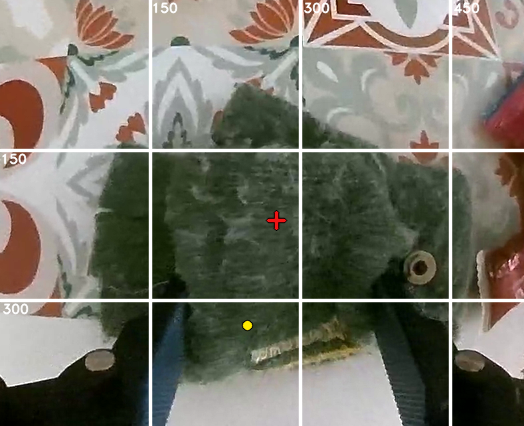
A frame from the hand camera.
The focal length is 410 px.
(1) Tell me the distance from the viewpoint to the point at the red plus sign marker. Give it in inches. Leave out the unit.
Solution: 4.6
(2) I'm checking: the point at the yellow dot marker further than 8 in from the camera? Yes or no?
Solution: no
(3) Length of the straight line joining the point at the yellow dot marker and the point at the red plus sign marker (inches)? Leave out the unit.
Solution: 1.2
